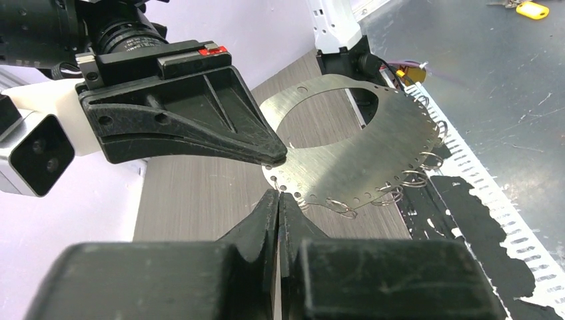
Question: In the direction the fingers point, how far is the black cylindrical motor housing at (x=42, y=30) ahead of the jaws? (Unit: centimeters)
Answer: 11

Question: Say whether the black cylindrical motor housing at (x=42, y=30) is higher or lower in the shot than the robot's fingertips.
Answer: higher

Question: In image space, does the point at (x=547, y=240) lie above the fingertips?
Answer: no

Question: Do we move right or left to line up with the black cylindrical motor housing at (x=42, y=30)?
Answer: left

